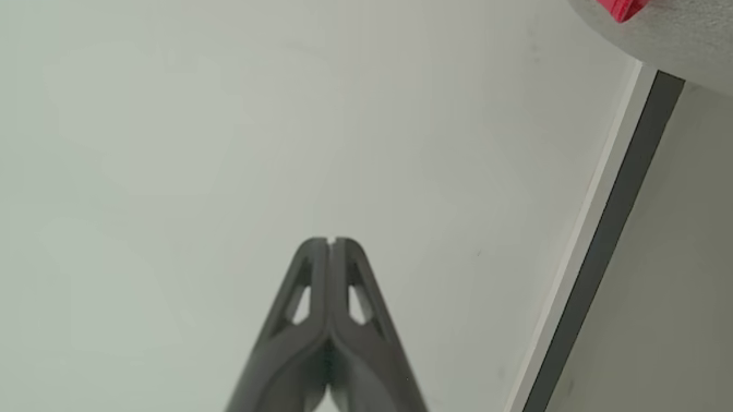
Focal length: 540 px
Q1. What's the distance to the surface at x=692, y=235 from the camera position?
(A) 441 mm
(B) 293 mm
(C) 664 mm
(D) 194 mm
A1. C

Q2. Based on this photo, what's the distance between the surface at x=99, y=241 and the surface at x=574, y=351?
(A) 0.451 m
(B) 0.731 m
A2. B

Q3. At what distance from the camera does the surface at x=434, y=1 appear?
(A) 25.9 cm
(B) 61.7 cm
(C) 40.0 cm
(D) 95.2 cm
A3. B

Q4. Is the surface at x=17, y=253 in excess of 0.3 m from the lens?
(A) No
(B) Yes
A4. B

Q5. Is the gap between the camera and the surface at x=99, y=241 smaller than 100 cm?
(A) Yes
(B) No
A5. A

